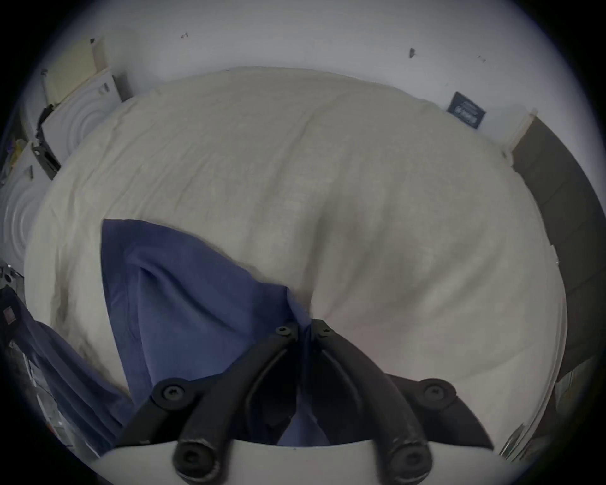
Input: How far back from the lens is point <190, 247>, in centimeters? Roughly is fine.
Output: Close to 11 centimeters.
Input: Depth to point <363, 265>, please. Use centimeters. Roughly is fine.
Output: 12 centimeters.
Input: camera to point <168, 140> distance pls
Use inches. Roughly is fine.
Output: Looks like 7 inches.
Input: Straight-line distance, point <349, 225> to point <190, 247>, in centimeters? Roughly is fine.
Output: It comes to 12 centimeters.
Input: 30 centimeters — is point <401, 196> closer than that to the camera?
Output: Yes
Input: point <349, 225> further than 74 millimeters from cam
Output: Yes
